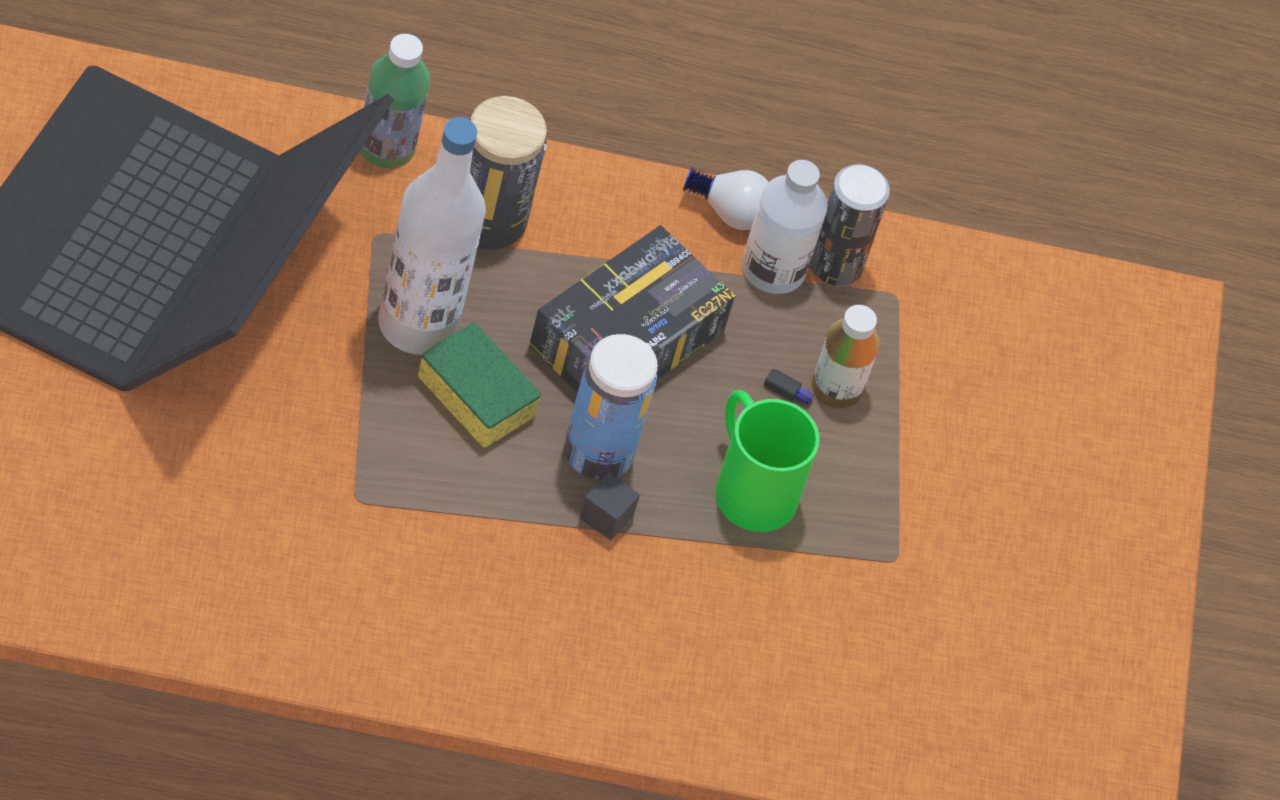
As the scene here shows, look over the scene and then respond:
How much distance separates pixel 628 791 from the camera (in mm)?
5467

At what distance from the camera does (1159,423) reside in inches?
193.68

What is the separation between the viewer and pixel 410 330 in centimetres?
479.4

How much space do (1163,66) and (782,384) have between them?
1423 millimetres

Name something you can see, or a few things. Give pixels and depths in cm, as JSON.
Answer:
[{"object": "bottle", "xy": [785, 230], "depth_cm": 484.5}]

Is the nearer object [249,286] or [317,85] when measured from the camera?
[249,286]

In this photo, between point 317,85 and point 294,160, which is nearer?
point 294,160

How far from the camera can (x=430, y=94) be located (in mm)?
5937

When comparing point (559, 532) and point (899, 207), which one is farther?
point (899, 207)

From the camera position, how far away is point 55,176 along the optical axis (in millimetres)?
4857

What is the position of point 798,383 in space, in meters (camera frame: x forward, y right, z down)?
(4.859, 0.149, -0.016)

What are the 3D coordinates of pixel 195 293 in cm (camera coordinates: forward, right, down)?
(477.6, -41.1, -9.8)

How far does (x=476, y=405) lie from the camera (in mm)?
4756

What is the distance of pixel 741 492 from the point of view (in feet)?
15.534

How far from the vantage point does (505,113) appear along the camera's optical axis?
189.21 inches

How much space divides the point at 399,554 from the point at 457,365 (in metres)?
0.196

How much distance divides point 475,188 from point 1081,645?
0.702 m

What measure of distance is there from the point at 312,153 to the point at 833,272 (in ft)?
1.681
